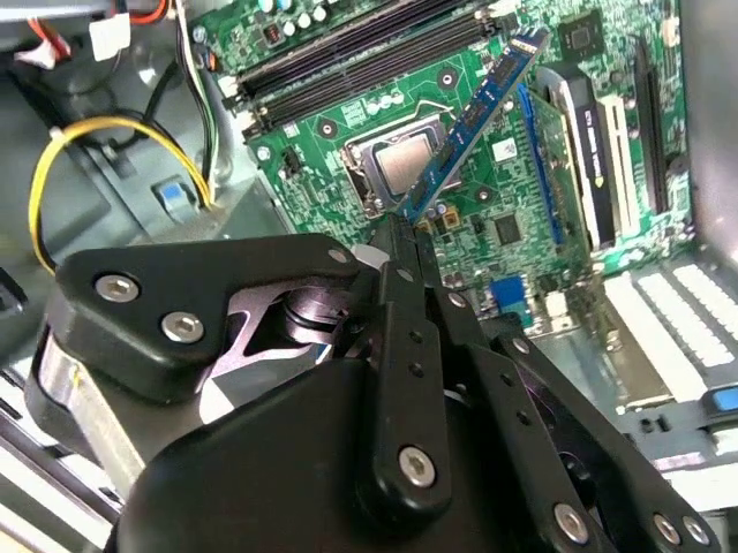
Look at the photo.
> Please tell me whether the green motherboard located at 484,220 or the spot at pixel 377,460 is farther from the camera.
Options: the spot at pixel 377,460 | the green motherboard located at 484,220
the green motherboard located at 484,220
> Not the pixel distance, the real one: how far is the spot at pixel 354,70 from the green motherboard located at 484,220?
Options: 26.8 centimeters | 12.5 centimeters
12.5 centimeters
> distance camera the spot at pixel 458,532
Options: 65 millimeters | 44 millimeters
65 millimeters
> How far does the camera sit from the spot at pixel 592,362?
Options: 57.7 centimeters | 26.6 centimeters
26.6 centimeters
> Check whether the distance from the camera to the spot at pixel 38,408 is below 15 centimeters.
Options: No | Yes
Yes
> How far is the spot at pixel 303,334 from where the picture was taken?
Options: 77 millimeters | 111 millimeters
111 millimeters
